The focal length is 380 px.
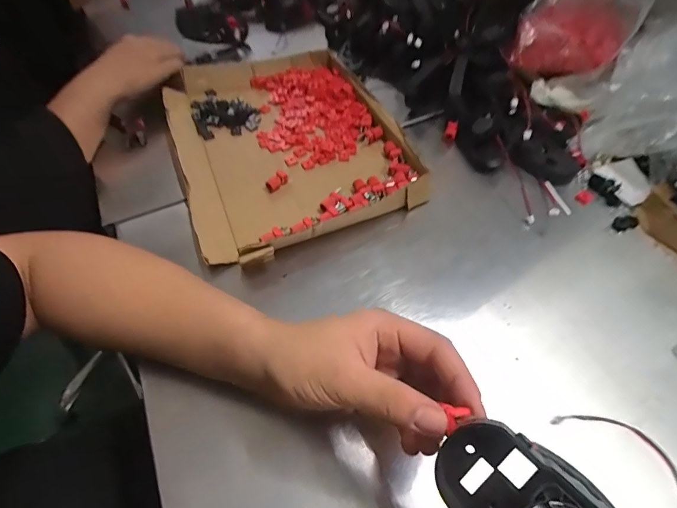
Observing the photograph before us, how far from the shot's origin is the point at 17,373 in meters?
1.077

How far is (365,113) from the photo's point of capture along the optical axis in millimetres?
513

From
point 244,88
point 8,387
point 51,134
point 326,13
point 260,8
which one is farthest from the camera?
point 8,387

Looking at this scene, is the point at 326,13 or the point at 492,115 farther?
the point at 326,13

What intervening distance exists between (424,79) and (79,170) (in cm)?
46.6

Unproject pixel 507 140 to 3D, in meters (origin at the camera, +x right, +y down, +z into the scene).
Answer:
(0.197, -0.133, 0.447)

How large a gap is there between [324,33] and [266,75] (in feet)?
0.639

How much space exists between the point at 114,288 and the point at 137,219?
6.45 inches

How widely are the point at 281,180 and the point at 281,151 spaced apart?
6.0cm

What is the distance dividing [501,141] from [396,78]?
24.1 centimetres

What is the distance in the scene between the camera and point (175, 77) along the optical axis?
524mm

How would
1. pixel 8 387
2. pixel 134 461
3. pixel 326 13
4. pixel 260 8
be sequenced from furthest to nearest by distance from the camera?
1. pixel 8 387
2. pixel 260 8
3. pixel 326 13
4. pixel 134 461

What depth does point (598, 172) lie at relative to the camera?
442mm

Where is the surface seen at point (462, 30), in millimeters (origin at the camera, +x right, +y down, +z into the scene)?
(186, -336, 572)

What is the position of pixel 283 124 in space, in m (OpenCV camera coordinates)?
(-0.074, -0.175, 0.511)

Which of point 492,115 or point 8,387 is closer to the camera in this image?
point 492,115

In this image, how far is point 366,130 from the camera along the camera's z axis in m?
0.491

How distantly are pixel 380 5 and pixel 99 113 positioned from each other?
460 millimetres

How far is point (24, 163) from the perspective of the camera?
47.1cm

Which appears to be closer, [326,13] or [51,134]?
[51,134]

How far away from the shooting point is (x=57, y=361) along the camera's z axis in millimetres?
1102

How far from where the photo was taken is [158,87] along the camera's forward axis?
519mm

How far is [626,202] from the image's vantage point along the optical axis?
1.377 feet
